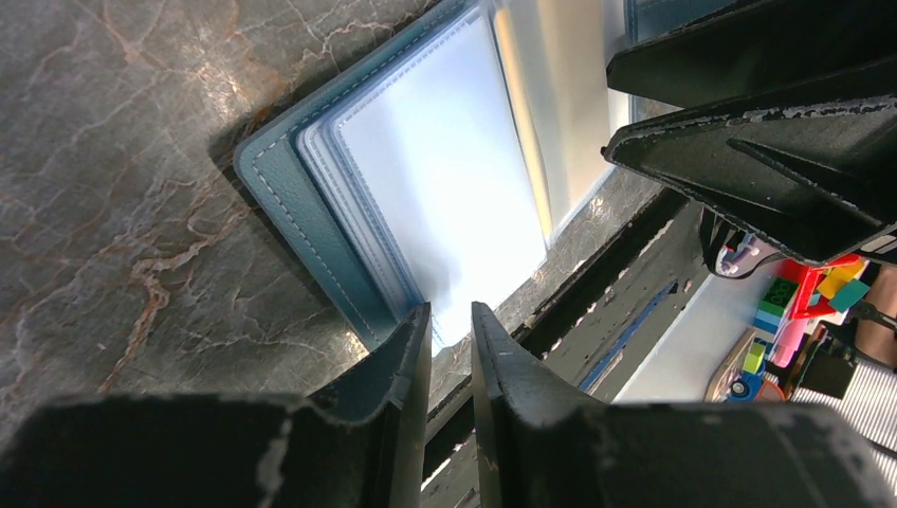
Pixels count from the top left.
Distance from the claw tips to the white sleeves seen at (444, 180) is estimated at 4.4 cm.
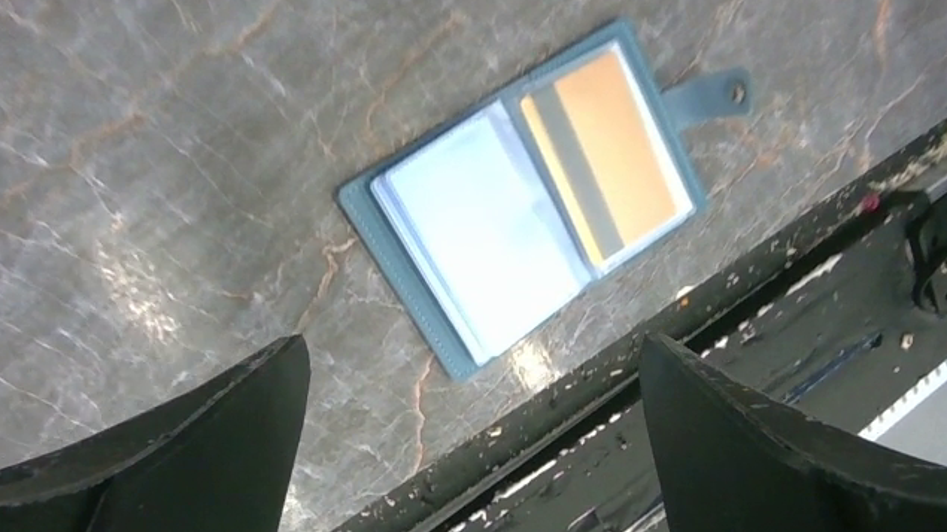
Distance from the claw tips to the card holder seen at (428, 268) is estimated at 12.9 cm.
